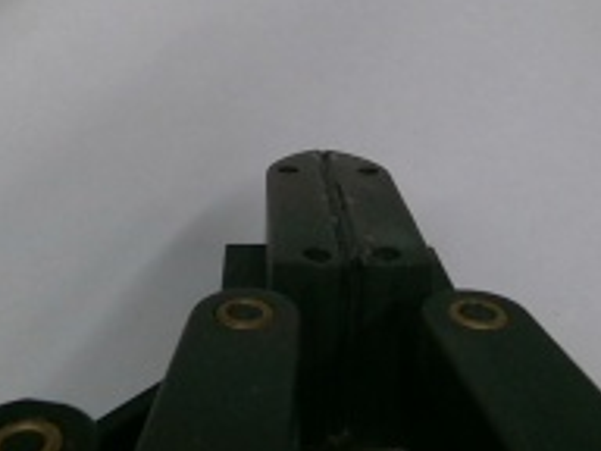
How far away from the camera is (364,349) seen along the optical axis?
80 millimetres

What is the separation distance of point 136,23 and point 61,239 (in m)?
0.046

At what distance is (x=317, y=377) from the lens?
80 mm

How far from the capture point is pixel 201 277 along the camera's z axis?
11.6 cm

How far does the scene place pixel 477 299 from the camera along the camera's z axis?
0.078 m

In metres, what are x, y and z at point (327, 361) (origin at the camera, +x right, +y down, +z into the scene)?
(0.003, 0.016, 0.080)

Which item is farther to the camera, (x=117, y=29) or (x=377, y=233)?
(x=117, y=29)

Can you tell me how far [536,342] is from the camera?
71mm

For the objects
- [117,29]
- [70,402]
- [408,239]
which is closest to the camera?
[408,239]

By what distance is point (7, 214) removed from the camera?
11.6 centimetres

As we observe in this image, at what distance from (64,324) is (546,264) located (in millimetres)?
84

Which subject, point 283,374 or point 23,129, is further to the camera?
point 23,129

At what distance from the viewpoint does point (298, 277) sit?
0.260 feet

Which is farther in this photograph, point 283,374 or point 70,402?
point 70,402

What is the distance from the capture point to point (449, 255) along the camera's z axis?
0.398ft

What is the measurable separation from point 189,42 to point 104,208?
0.122 feet

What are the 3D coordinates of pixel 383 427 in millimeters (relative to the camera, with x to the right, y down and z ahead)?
(10, 24, 82)

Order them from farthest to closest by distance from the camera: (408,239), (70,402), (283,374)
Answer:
1. (70,402)
2. (408,239)
3. (283,374)

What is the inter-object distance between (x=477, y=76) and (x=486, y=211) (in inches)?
1.12

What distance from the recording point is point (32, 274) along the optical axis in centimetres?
11.3

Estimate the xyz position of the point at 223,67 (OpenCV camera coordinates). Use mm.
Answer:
(-15, -30, 129)

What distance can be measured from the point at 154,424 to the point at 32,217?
7.0 centimetres

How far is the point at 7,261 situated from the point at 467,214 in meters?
0.081
